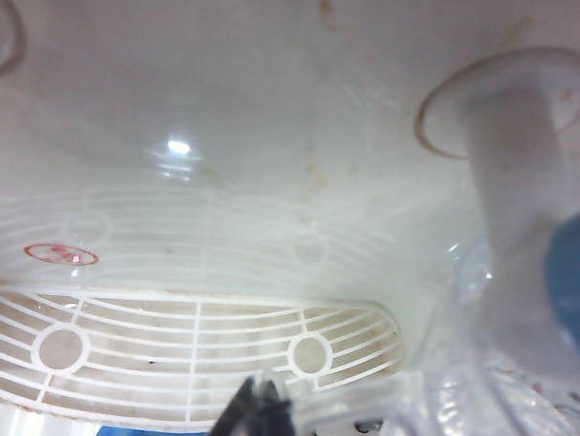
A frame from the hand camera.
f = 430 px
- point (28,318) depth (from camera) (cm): 21.1
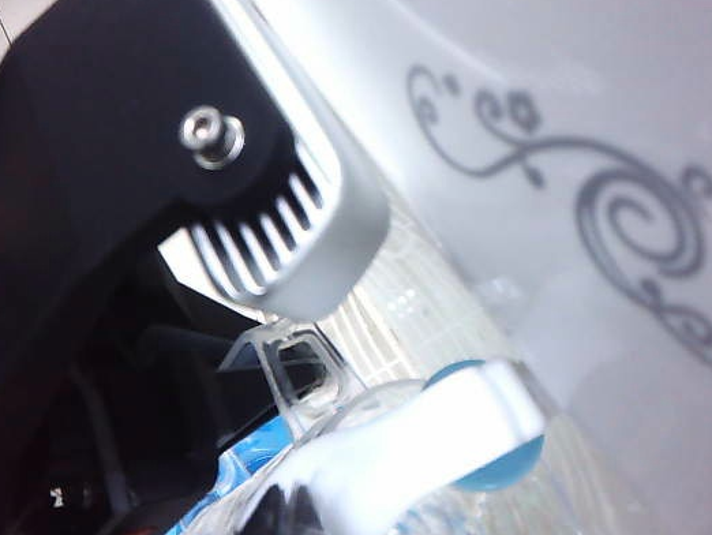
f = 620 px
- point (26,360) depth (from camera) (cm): 9.6
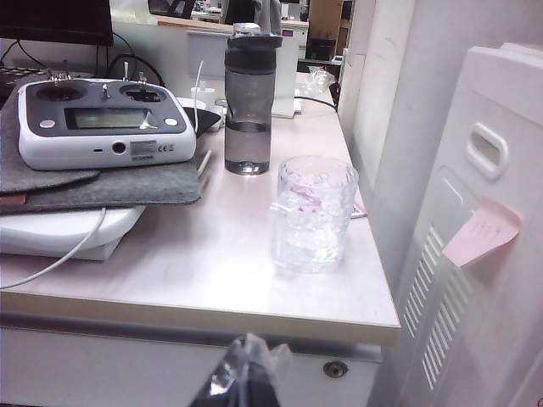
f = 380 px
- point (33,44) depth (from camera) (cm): 75.0
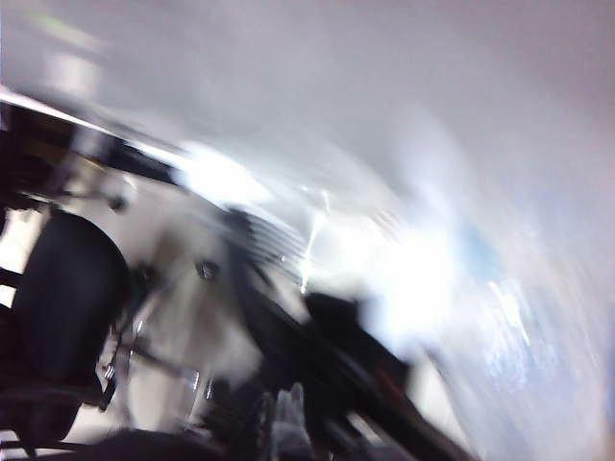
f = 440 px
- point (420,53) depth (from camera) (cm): 21.7
